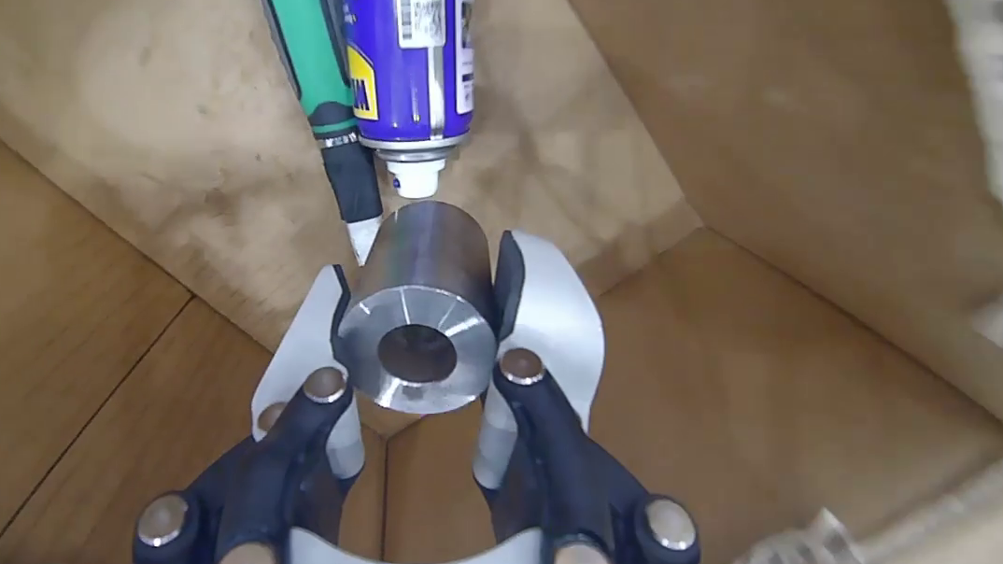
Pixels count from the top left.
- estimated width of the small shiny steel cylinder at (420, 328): 0.033 metres.
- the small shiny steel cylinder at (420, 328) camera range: 0.104 metres.
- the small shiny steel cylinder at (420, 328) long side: 0.057 metres.
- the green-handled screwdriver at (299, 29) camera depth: 0.159 metres.
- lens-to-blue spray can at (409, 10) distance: 0.142 metres.
